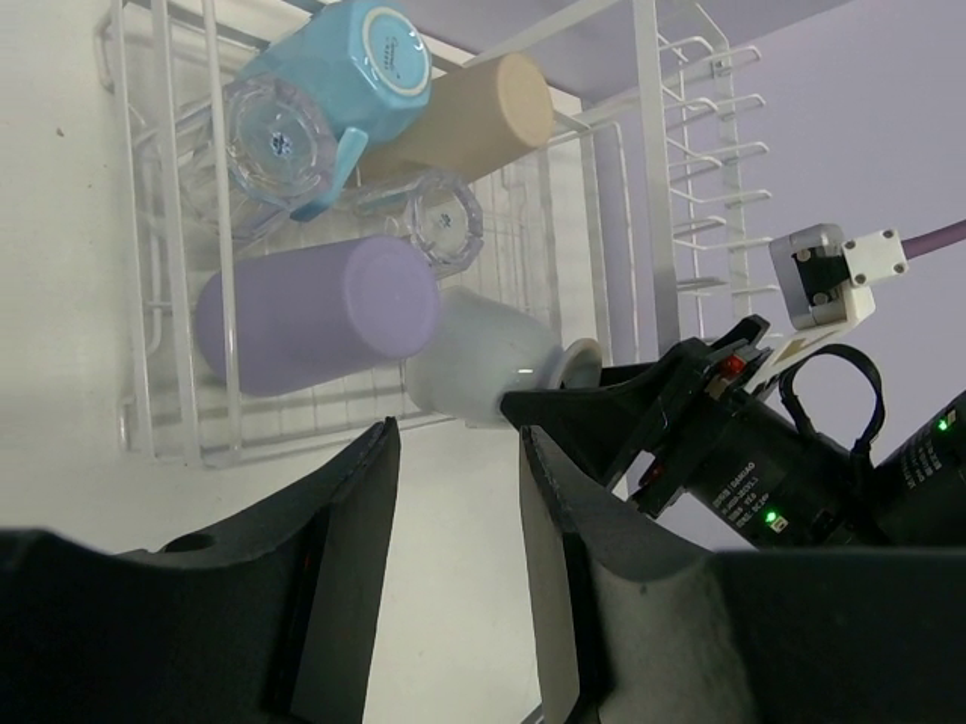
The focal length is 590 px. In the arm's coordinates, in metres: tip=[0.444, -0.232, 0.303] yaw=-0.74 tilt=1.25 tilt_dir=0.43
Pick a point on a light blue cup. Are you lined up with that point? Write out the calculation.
Light blue cup: pixel (355, 61)
Where the gripper would land if it went straight down: (88, 449)
Error right in the image ≈ 0.050 m
Error up in the image ≈ 0.197 m
Image right, in the arm's axes = (cos(yaw), sin(yaw)) = (cos(-0.74), sin(-0.74)) = (0.738, -0.674)
Image up, in the arm's axes = (-sin(yaw), cos(yaw)) = (0.674, 0.738)
Move = error right × image right + error up × image up = 0.050 × (0.738, -0.674) + 0.197 × (0.674, 0.738) = (0.170, 0.112) m
Goal = tip + move = (0.444, -0.232) + (0.170, 0.112) = (0.614, -0.120) m
Length of the move = √(0.170² + 0.112²) = 0.204 m
Lined up (within 0.02 m)? 0.204 ≥ 0.02, so no
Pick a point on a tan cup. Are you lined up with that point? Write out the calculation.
Tan cup: pixel (477, 106)
Where the gripper would land if it went straight down: (88, 449)
Error right in the image ≈ 0.145 m
Error up in the image ≈ 0.221 m
Image right, in the arm's axes = (cos(yaw), sin(yaw)) = (cos(-0.74), sin(-0.74)) = (0.738, -0.674)
Image up, in the arm's axes = (-sin(yaw), cos(yaw)) = (0.674, 0.738)
Move = error right × image right + error up × image up = 0.145 × (0.738, -0.674) + 0.221 × (0.674, 0.738) = (0.256, 0.065) m
Goal = tip + move = (0.444, -0.232) + (0.256, 0.065) = (0.700, -0.167) m
Length of the move = √(0.256² + 0.065²) = 0.264 m
Lined up (within 0.02 m)? 0.264 ≥ 0.02, so no
